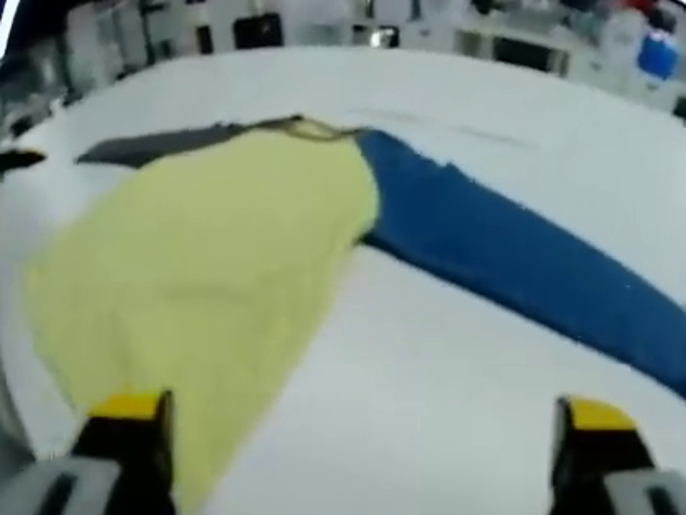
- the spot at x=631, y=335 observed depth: 7.0 inches
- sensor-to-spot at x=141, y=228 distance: 12.2 inches
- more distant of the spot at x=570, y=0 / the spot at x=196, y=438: The spot at x=570, y=0
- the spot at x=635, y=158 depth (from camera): 14.7 inches
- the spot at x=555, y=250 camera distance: 9.8 inches
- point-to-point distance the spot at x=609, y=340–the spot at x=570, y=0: 270.5 inches
